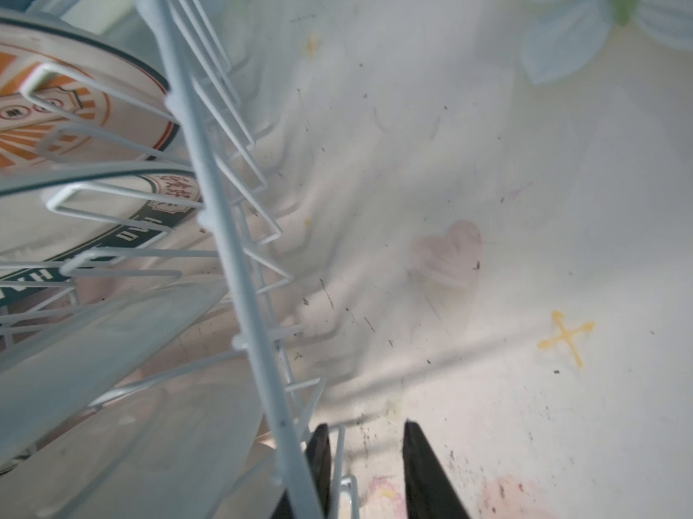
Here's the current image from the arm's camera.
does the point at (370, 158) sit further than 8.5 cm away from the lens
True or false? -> true
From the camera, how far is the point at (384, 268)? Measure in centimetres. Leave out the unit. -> 16.7
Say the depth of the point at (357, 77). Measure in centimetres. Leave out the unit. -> 17.8
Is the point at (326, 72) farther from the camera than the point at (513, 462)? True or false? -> true
